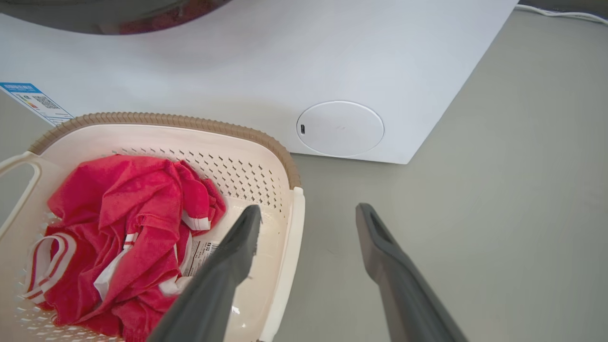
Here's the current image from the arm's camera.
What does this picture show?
A wrist or gripper camera looks down at a light-coloured basket holding red clothing, next to a white appliance on a grey floor.
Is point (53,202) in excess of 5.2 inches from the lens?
Yes
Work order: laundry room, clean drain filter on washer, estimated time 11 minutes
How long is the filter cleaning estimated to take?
11 minutes
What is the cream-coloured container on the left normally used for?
Holding or carrying laundry
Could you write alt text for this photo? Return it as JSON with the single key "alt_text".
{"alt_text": "Red clothing with white trim in a cream plastic basket on a grey floor, beside a white front-loading machine, with dark gripper fingers in the foreground."}
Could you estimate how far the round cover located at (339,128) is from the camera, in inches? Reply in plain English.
The camera depth at the round cover located at (339,128) is 10.9 inches.
